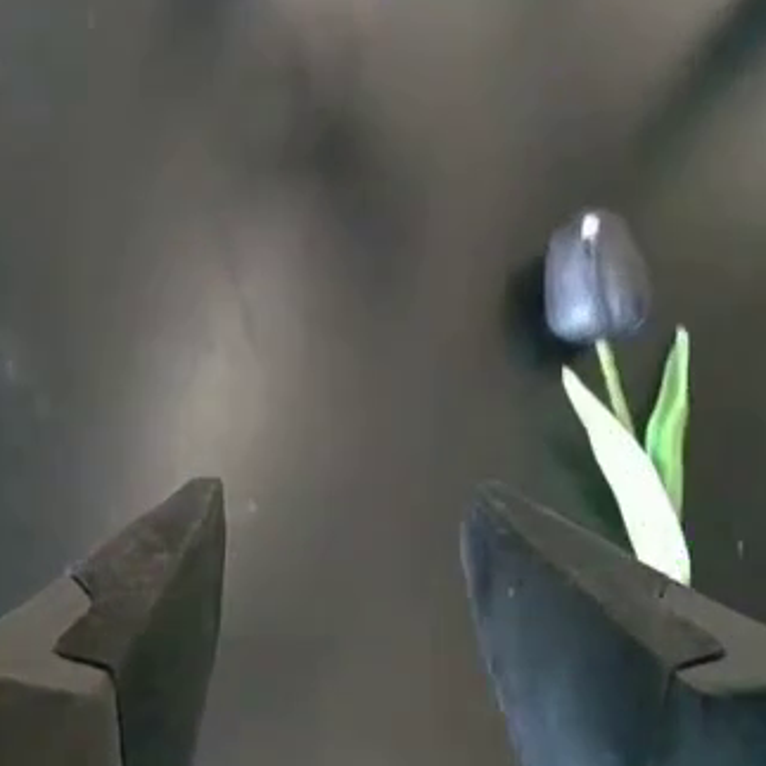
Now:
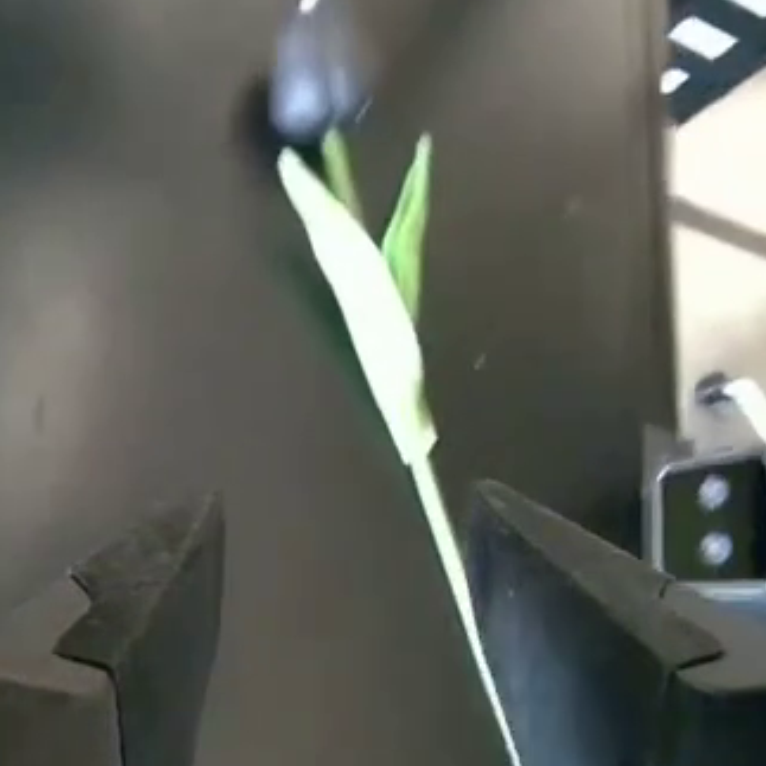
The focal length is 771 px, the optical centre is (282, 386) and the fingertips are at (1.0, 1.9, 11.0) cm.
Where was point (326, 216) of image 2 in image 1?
[604, 428]
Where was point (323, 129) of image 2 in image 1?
[597, 337]
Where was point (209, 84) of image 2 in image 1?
[481, 268]
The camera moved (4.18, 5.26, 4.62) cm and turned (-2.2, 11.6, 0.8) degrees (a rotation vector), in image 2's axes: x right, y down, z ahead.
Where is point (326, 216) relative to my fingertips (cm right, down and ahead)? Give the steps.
Same point in image 1: (604, 428)
Lens distortion: small
Corrected for the turn = (604, 428) rotated by (2.2, -11.6, -0.8) degrees = (433, 393)
Disparity in y = 393 - 216 = 177 px
Pixels from centre = 393 - 386 = 7 px
Depth = (focal length × move down - pixels from centre × move ahead) / disparity = (771 × 5.26 - 7 × 4.62) / 177 = (4055.46 - 32.34) / 177 = 4023.12 / 177 = 22.7 cm
Right of the camera = (x - centre x) × depth / focal length = (326 - 282) × 22.7 / 771 = 1.3 cm
Down from the camera = (y - centre y) × depth / focal length = (216 - 386) × 22.7 / 771 = -5.0 cm
From the fingertips = (right, down, depth) - fingertips = (1.3, -5.0, 22.7) - (1.0, 1.9, 11.0) = (0.3, -6.9, 11.7) cm
Between the fingers? no
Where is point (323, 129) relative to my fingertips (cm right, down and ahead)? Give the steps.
Same point in image 1: (597, 337)
Lens distortion: small
Corrected for the turn = (597, 337) rotated by (2.2, -11.6, -0.8) degrees = (426, 308)
Disparity in y = 308 - 129 = 179 px
Pixels from centre = 308 - 386 = -78 px
Depth = (focal length × move down - pixels from centre × move ahead) / disparity = (771 × 5.26 - (-78) × 4.62) / 179 = (4055.46 - (-360.36)) / 179 = 4415.82 / 179 = 24.7 cm
Right of the camera = (x - centre x) × depth / focal length = (323 - 282) × 24.7 / 771 = 1.3 cm
Down from the camera = (y - centre y) × depth / focal length = (129 - 386) × 24.7 / 771 = -8.2 cm
From the fingertips = (right, down, depth) - fingertips = (1.3, -8.2, 24.7) - (1.0, 1.9, 11.0) = (0.3, -10.1, 13.7) cm
Between the fingers? no
